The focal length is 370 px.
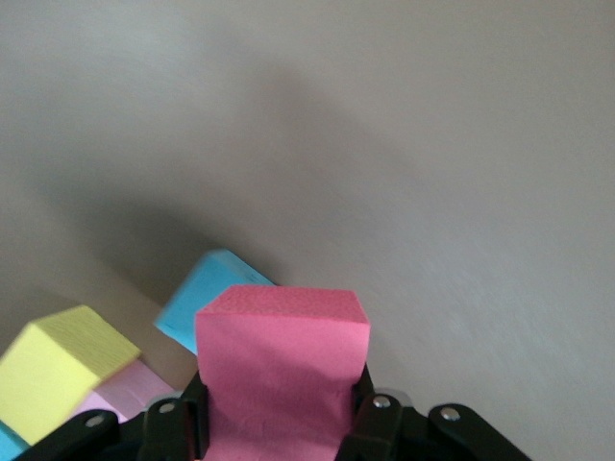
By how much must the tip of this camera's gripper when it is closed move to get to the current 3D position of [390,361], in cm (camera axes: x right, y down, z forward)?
(7.7, 4.6, 14.0)

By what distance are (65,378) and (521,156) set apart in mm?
378

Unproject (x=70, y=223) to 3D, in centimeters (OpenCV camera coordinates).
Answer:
(-19.8, -0.7, 30.5)

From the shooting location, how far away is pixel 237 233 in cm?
30.5

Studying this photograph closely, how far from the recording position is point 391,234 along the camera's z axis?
30.5cm

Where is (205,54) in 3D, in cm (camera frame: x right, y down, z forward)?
(-8.7, -14.8, 30.7)

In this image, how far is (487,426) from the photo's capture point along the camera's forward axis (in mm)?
101

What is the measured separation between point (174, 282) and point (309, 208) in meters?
0.13

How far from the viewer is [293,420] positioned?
13.7cm

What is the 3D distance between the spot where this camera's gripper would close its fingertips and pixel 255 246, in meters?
0.15

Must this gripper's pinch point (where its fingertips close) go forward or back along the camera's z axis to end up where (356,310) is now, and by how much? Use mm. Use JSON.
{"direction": "back", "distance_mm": 20}

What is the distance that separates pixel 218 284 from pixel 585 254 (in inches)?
11.61

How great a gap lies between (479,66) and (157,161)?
0.916ft

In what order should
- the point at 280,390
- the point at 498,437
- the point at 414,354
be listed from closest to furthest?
the point at 498,437 → the point at 280,390 → the point at 414,354

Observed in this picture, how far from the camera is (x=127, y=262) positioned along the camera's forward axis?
12.01 inches

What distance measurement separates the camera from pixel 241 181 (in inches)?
12.03

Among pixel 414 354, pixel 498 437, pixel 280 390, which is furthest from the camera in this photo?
pixel 414 354

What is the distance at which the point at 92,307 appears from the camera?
0.30 m

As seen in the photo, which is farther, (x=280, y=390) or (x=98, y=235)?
(x=98, y=235)

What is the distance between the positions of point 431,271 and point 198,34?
0.28 m

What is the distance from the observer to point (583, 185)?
305mm

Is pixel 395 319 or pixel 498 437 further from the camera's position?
pixel 395 319

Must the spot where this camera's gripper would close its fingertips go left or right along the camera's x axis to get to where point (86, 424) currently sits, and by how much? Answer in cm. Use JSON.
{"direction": "left", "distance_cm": 5.1}

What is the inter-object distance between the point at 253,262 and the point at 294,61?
169 millimetres

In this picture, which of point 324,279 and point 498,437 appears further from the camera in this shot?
point 324,279

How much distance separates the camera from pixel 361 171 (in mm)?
306

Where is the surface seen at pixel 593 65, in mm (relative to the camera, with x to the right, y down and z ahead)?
(236, -139, 307)
